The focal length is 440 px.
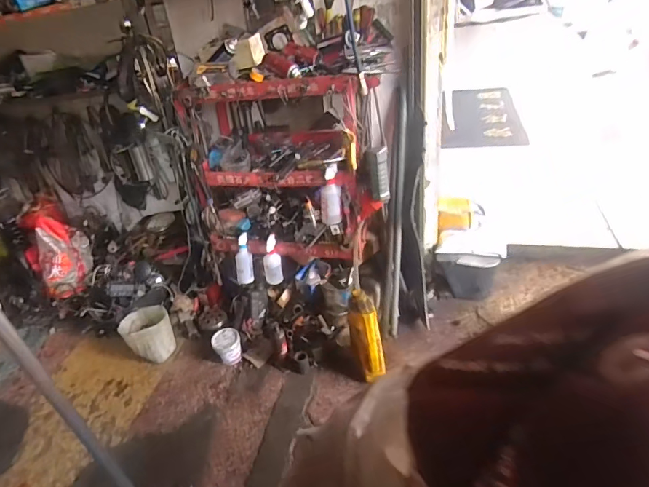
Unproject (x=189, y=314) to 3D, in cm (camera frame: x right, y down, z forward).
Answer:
(-62.0, 32.2, 194.2)

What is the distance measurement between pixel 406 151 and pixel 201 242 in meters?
0.88

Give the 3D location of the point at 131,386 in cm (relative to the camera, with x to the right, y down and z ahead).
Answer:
(-79.7, 58.8, 172.1)

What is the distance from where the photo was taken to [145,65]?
1.55 meters

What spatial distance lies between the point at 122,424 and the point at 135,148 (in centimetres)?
110.8

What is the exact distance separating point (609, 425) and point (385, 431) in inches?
19.47

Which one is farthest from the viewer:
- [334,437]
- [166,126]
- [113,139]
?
[113,139]

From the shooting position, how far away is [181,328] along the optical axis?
1911 mm

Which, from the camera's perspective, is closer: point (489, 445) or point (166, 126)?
point (489, 445)

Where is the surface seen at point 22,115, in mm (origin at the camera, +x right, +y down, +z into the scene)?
(-1469, -626, 1948)

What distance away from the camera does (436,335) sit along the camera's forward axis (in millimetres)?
1825

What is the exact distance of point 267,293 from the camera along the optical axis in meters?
1.92

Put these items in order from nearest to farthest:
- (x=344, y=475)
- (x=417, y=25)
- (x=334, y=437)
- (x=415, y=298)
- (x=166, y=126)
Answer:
(x=344, y=475) < (x=334, y=437) < (x=417, y=25) < (x=166, y=126) < (x=415, y=298)

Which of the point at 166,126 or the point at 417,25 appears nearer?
the point at 417,25

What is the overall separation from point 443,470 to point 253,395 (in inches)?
50.29

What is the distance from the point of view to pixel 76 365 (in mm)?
1844

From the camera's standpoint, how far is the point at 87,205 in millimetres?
2280

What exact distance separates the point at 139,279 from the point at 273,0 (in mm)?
1278

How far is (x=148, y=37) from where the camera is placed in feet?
5.03

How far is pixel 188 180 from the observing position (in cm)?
163.4

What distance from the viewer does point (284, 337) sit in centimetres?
169.1

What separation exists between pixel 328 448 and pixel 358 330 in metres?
0.76

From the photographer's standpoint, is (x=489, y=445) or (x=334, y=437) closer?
(x=489, y=445)
